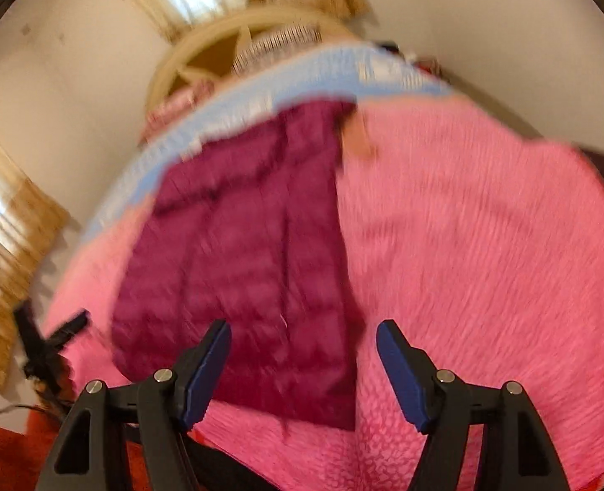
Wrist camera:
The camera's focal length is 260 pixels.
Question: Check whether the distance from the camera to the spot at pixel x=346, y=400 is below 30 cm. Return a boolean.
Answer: True

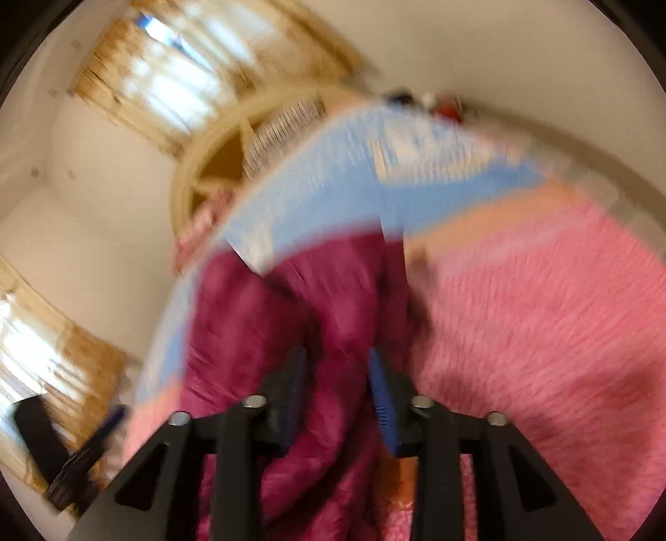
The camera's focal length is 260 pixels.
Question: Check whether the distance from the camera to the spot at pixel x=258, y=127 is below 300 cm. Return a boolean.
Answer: True

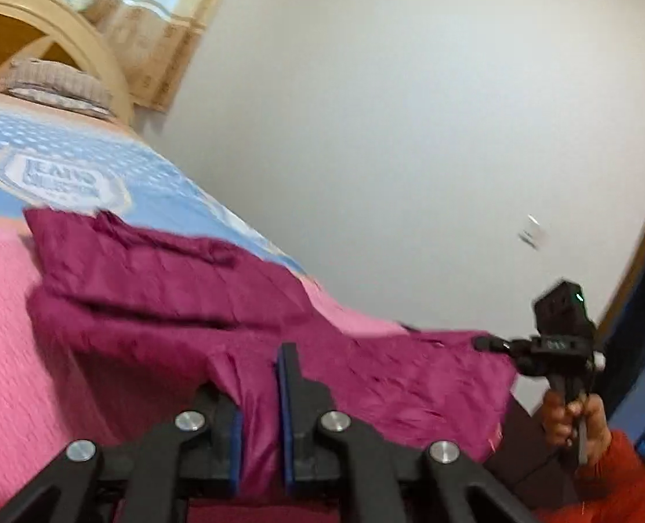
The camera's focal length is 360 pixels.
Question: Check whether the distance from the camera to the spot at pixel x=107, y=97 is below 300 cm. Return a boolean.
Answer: True

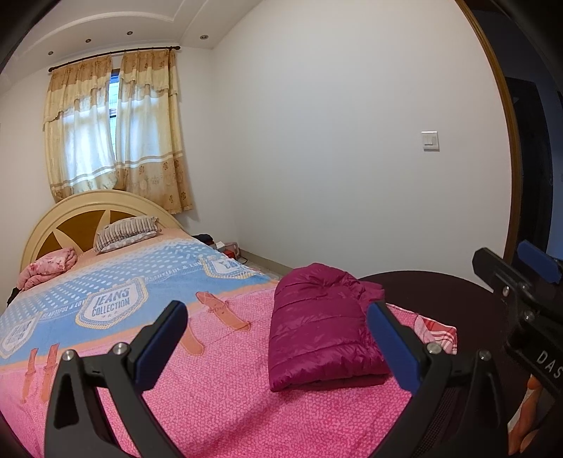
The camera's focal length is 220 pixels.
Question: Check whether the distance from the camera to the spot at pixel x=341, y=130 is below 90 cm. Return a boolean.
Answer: False

